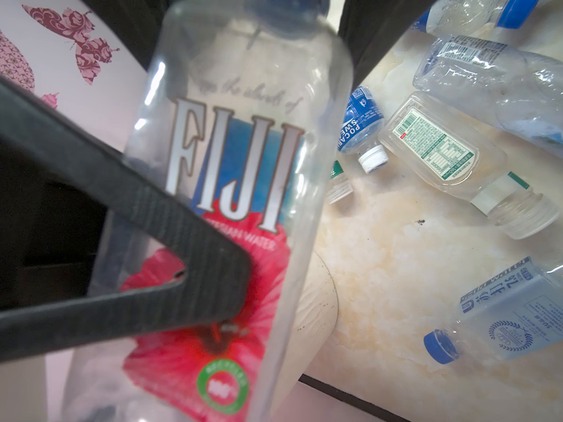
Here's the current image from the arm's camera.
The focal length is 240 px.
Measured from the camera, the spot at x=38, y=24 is 52 centimeters away.
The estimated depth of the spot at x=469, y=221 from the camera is 29 centimeters.
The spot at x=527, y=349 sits 23 centimeters from the camera.
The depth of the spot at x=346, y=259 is 39 centimeters.
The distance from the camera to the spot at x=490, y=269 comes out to 29 centimeters.
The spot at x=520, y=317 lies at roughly 23 centimeters from the camera.
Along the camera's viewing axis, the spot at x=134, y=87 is 66 centimeters out.
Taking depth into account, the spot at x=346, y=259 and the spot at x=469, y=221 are 16 centimeters apart.
